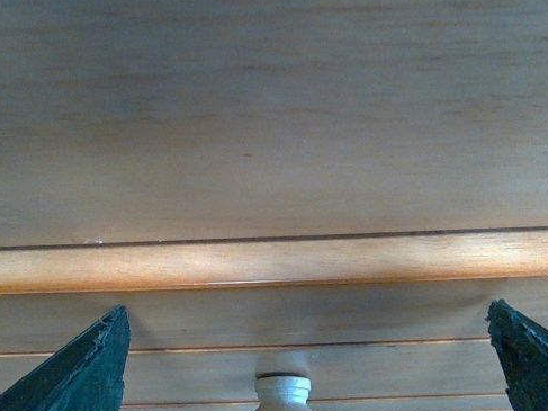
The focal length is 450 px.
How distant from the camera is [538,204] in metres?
0.081

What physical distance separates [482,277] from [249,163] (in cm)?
5.6

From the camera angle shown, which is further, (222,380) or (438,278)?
(222,380)

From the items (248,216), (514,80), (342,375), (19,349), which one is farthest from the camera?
(342,375)

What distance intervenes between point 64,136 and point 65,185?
12mm

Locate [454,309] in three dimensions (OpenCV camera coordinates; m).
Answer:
(0.040, 0.023, 0.100)

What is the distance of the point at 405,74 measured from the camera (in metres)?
0.057

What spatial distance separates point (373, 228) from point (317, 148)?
1.02 inches

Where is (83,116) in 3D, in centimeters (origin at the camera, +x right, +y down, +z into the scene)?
(-2.6, -1.2, 6.0)

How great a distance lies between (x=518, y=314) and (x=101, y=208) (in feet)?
0.264

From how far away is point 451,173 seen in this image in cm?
7.1

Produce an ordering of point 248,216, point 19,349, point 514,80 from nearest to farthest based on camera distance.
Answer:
1. point 514,80
2. point 248,216
3. point 19,349

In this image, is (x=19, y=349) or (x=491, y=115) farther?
(x=19, y=349)

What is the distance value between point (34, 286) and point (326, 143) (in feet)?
0.221

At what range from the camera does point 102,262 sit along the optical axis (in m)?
0.090

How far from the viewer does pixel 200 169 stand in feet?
0.222

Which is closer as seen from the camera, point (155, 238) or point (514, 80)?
point (514, 80)

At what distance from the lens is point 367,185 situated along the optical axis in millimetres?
73

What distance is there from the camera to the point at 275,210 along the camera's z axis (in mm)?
78

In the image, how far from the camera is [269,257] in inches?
3.45

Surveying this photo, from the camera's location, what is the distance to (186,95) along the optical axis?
58 mm

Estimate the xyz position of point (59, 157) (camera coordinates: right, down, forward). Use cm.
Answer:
(-3.2, -0.7, 6.5)
